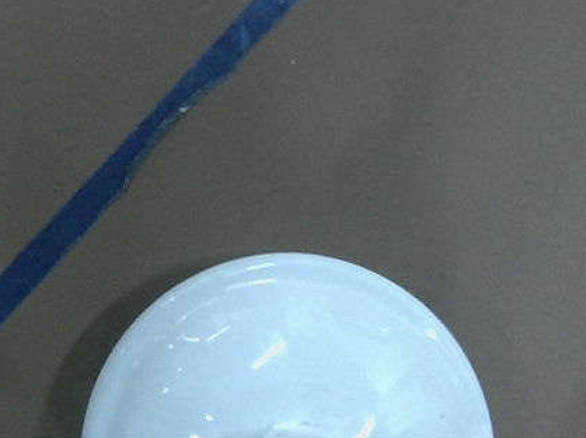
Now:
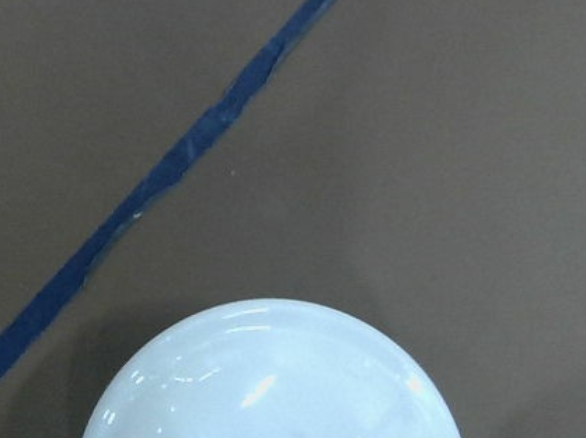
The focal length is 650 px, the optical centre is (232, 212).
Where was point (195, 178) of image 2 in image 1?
[249, 68]
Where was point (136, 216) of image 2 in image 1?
[183, 109]
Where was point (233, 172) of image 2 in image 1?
[292, 62]
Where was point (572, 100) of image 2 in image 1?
out of view
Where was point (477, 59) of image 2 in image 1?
out of view
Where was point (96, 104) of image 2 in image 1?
out of view
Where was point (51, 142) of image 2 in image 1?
[87, 27]
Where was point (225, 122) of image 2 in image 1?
[282, 4]
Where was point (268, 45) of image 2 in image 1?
out of view
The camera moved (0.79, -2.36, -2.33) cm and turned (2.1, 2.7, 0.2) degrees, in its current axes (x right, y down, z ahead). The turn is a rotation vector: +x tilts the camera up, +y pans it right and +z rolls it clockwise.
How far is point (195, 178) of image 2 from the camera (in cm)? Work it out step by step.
Match in image 1: (249, 68)
Lens distortion: small
With the camera's turn undone = (249, 68) rotated by (-2.1, -2.7, -0.2) degrees = (218, 93)
Disparity in y = 93 − 178 = -85 px
Pixels from centre = 93 − 212 = -119 px
Depth = (focal length × move down − pixels from centre × move ahead) / disparity = (650 × (-2.36) − (-119) × (-2.33)) / (-85) = (-1534 − 277.27) / (-85) = -1811.27 / (-85) = 21.3 cm
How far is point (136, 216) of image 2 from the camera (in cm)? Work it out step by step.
Match in image 1: (183, 109)
Lens distortion: small
With the camera's turn undone = (183, 109) rotated by (-2.1, -2.7, -0.2) degrees = (152, 133)
Disparity in y = 133 − 216 = -83 px
Pixels from centre = 133 − 212 = -79 px
Depth = (focal length × move down − pixels from centre × move ahead) / disparity = (650 × (-2.36) − (-79) × (-2.33)) / (-83) = (-1534 − 184.07) / (-83) = -1718.07 / (-83) = 20.7 cm
